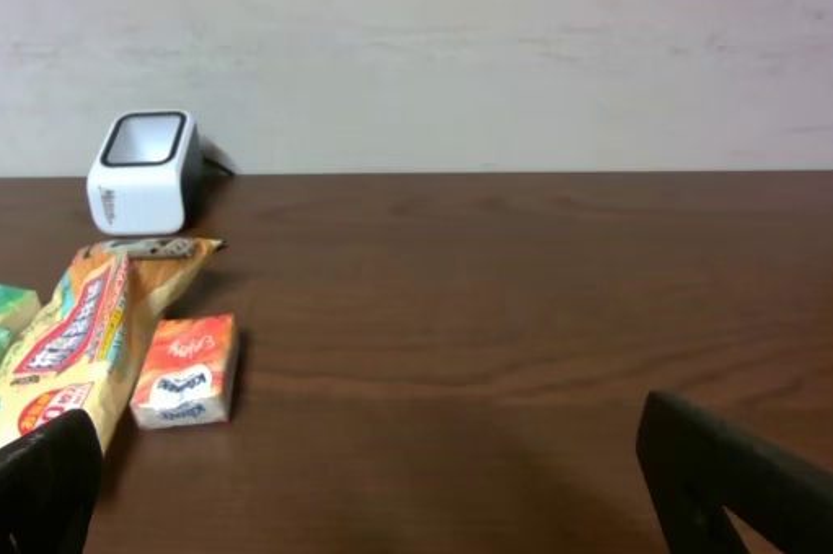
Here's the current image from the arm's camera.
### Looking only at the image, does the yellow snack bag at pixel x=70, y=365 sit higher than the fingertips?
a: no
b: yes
b

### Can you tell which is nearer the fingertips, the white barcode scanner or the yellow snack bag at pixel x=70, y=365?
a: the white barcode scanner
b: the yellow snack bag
b

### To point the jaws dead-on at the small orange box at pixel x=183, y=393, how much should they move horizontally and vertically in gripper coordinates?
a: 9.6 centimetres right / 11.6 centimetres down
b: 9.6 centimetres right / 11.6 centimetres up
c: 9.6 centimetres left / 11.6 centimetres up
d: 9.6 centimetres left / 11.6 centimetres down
d

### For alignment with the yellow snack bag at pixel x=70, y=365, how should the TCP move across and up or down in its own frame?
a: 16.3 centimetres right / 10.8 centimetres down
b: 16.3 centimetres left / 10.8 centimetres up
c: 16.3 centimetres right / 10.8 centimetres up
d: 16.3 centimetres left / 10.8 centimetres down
d

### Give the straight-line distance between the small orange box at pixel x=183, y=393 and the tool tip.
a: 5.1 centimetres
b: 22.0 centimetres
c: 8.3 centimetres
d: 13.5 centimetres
b

